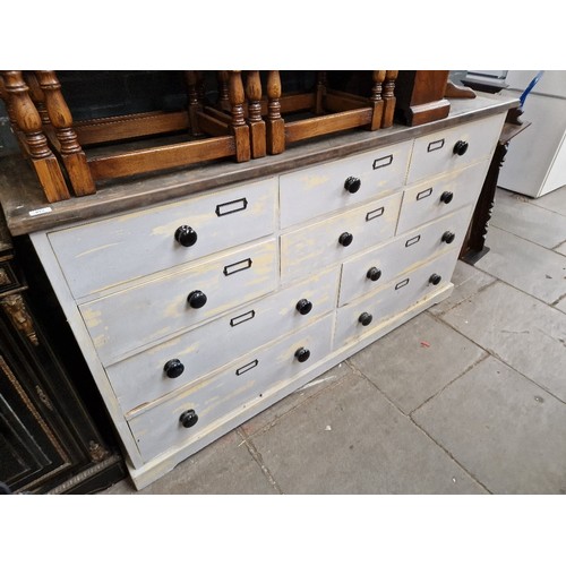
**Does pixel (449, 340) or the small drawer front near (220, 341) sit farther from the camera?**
Pixel (449, 340)

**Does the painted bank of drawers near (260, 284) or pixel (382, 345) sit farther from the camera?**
Pixel (382, 345)

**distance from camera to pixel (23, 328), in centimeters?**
Roughly 125.1 cm

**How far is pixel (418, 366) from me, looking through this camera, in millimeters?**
Roughly 2075 mm

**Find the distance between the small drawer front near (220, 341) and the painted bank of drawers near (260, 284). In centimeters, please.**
Roughly 20.6 cm

